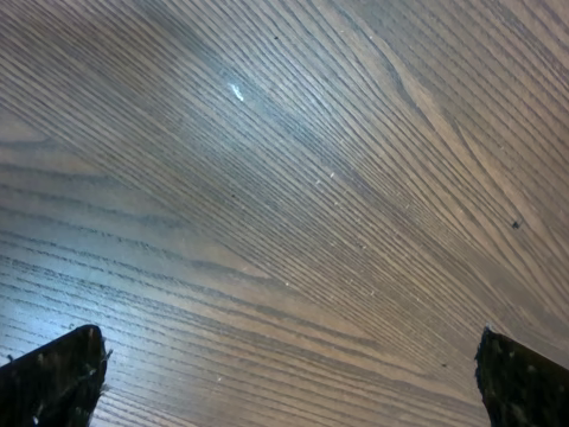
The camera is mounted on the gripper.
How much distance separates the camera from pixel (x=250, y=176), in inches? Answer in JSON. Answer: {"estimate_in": 9.4}
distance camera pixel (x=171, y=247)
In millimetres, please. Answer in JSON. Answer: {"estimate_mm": 237}
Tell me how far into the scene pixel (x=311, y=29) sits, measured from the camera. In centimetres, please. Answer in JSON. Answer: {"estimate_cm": 22.5}
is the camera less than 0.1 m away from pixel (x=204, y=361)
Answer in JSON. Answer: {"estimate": false}
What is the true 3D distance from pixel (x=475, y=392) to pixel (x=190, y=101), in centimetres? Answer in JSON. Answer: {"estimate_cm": 35.0}
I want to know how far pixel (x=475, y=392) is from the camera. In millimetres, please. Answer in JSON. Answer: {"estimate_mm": 349}
